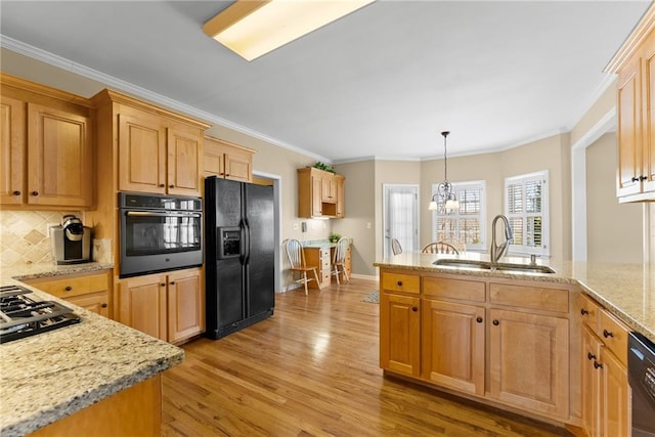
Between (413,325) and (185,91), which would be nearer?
(413,325)

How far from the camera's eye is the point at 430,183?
628 cm

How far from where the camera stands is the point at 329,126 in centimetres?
427

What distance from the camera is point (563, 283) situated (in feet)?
5.60

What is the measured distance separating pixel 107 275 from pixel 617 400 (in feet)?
10.7

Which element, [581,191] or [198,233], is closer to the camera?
[198,233]

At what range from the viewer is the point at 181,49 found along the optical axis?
236cm

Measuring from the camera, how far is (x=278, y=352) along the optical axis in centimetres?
277

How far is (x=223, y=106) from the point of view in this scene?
3.51 meters

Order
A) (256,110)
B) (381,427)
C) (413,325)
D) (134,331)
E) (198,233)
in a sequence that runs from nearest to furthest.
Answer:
(134,331) < (381,427) < (413,325) < (198,233) < (256,110)

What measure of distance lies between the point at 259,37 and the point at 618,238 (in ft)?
15.0

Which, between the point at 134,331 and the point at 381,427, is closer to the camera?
the point at 134,331

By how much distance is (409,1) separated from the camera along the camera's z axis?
185 cm

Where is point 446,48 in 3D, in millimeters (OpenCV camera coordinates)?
(980, -1396, 2344)

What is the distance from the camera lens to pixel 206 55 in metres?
2.45

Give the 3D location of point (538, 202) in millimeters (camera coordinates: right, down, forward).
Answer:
(3561, -276, 4805)

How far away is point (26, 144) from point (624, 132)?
13.4ft

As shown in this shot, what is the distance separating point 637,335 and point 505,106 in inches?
130

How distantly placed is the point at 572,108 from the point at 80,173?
542 cm

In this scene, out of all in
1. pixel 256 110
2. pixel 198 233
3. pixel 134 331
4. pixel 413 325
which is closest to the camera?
pixel 134 331

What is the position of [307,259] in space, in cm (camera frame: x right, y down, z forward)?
(-38, 78, 542)

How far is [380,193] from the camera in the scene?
20.3 feet

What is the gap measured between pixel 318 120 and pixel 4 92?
2.98 meters
